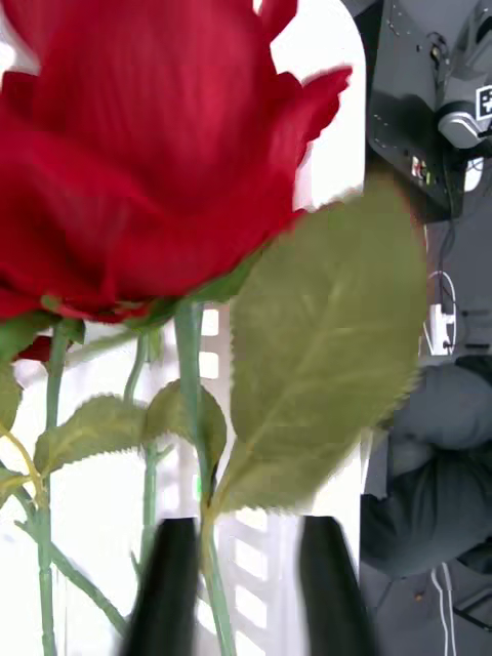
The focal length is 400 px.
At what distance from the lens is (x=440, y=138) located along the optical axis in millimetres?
1583

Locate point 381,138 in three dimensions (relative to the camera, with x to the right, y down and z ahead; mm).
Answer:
(473, -639, 1340)

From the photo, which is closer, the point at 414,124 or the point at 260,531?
the point at 260,531

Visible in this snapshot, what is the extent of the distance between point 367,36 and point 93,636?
173.2cm

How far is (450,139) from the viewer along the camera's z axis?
5.018 feet

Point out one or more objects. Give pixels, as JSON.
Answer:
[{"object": "red flower", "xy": [144, 154]}]

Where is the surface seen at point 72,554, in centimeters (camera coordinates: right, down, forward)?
(-9.0, 12.1, 21.4)

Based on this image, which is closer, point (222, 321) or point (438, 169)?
point (222, 321)

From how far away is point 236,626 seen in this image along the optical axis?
0.725ft

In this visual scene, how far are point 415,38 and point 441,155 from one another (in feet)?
1.416

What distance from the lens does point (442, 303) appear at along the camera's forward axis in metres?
1.908

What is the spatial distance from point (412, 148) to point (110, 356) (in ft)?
5.140

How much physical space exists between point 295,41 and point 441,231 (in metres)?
1.859

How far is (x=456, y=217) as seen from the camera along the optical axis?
5.502 feet

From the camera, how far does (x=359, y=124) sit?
1.255 feet

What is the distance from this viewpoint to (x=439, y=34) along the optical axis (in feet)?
5.197

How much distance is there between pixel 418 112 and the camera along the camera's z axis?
149.6 cm
